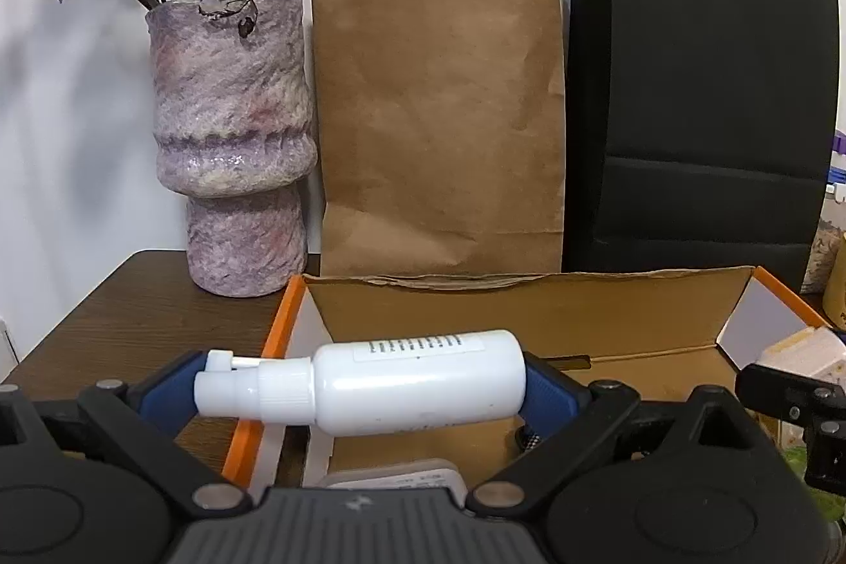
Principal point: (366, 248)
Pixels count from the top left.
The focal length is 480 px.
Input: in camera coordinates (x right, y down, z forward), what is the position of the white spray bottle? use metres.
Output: (0.006, 0.039, 0.124)
